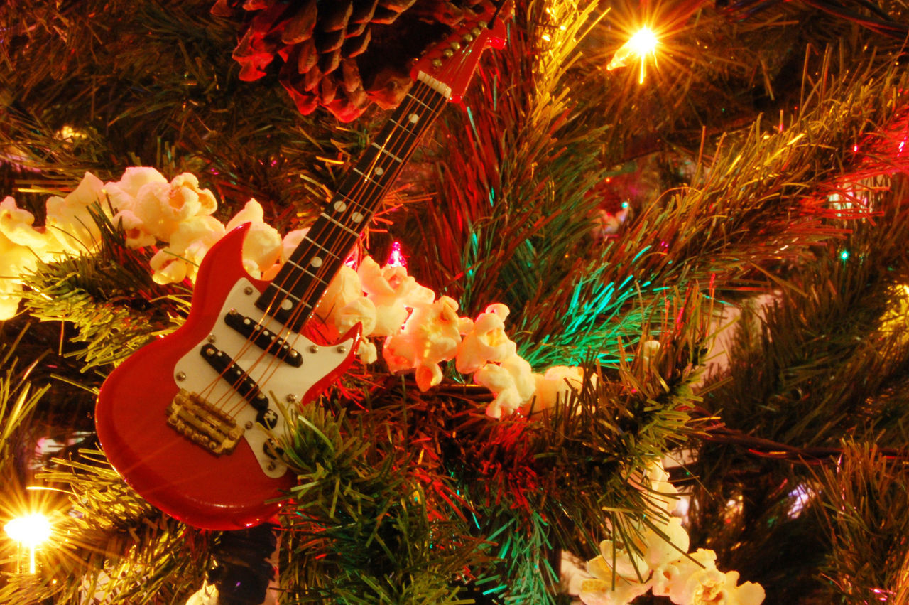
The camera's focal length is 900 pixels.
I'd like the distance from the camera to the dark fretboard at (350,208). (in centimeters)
Around 20.5cm.
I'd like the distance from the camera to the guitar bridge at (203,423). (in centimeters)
Around 18.2cm.
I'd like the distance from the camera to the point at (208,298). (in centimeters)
Around 19.5cm.
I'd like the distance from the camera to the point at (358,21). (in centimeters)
Around 20.9cm.
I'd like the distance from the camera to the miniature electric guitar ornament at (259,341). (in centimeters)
Around 19.2cm.
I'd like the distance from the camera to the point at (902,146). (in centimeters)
Around 22.7cm.
